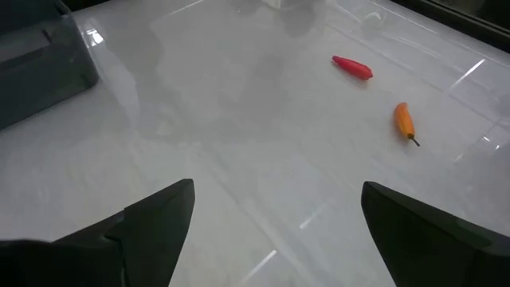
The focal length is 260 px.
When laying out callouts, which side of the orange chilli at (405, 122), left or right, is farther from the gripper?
right
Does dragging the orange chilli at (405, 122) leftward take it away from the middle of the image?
no
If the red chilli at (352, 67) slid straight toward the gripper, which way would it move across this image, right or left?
left
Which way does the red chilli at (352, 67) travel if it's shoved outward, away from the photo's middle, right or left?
right
